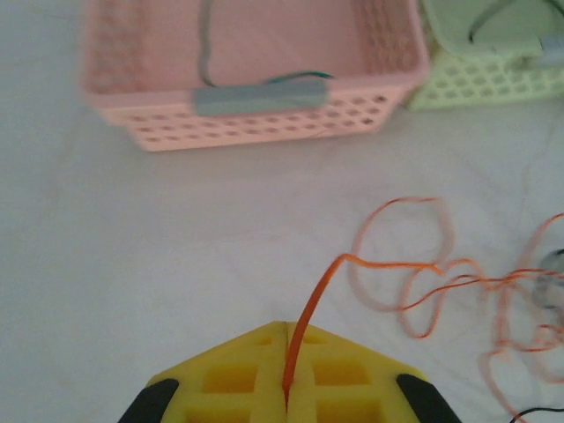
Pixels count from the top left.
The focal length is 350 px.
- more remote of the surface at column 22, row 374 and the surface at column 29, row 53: the surface at column 29, row 53
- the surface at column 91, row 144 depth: 281mm
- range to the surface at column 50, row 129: 285mm
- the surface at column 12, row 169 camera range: 274mm
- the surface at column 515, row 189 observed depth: 275mm
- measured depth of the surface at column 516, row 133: 290mm
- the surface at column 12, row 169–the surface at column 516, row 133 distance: 415mm
